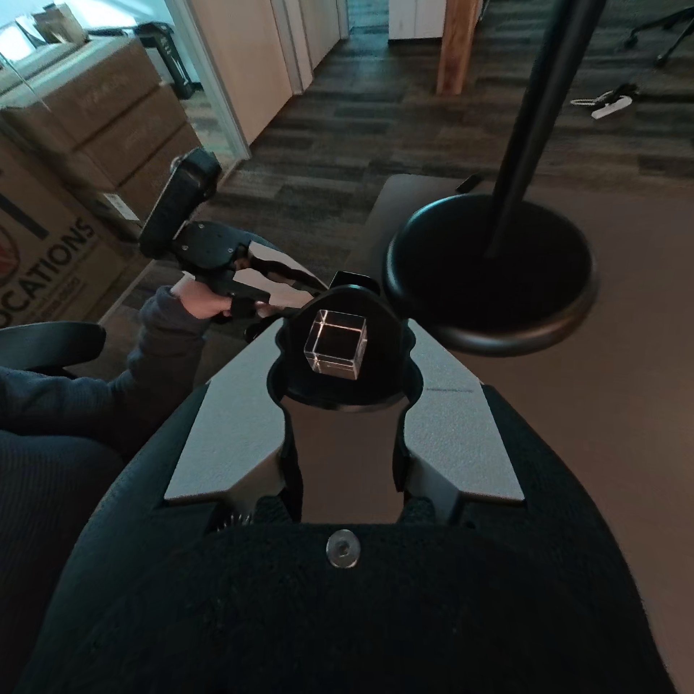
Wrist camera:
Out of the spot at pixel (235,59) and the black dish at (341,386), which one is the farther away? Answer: For the spot at pixel (235,59) versus the black dish at (341,386), the deeper object is the spot at pixel (235,59).
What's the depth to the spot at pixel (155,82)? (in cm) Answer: The distance between the lens and the spot at pixel (155,82) is 156.6 cm.
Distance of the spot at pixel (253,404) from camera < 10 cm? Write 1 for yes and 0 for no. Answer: 1
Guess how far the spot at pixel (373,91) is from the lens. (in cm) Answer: The range from the camera to the spot at pixel (373,91) is 240.1 cm.
